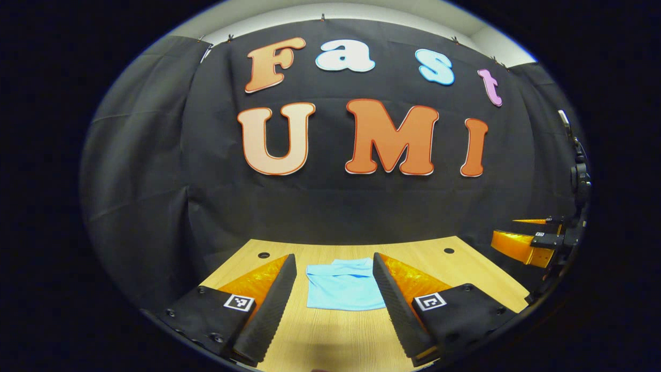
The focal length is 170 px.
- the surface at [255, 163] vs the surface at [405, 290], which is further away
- The surface at [255, 163] is further.
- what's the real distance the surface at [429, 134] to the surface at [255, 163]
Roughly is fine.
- About 72 centimeters, straight-line.
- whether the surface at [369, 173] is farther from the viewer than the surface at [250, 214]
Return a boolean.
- False
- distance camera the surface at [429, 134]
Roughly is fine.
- Estimated at 56 centimeters.
